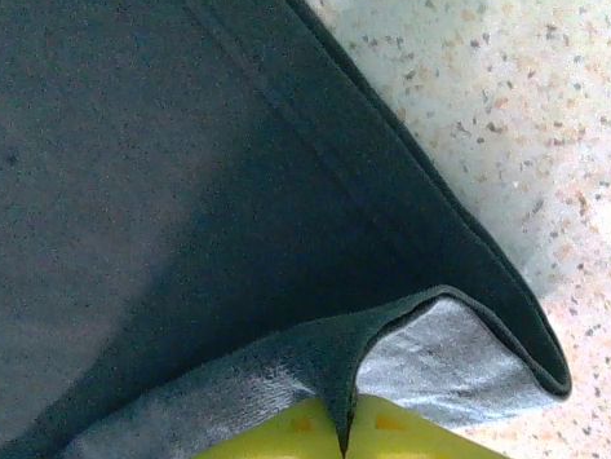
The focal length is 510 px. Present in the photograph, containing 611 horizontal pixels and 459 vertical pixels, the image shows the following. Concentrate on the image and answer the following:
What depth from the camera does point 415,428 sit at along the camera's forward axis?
7.6 cm

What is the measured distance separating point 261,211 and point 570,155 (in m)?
0.093

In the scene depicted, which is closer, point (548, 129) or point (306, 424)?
point (306, 424)

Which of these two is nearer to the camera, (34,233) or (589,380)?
(589,380)

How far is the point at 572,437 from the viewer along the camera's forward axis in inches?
6.74

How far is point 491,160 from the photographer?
0.470ft

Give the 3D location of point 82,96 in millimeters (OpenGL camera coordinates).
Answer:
(-69, 41, -161)

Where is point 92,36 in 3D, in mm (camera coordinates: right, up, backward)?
(-63, 57, -153)

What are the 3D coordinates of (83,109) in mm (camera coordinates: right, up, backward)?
(-69, 37, -162)

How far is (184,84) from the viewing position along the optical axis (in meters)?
0.152

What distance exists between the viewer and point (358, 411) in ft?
0.270

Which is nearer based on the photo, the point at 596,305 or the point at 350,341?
the point at 350,341

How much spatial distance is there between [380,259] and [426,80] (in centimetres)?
5.5

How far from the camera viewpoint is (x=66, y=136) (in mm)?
167

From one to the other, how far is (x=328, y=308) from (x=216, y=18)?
0.094m

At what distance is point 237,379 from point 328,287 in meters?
0.041

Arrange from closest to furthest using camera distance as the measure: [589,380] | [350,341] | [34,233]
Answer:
[350,341]
[589,380]
[34,233]

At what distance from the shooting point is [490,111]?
0.138 meters

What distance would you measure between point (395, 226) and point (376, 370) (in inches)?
1.72

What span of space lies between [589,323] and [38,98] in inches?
7.43

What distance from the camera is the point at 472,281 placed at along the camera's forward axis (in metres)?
0.151

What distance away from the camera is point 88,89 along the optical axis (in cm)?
15.9

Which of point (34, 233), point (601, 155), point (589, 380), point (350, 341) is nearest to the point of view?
point (350, 341)
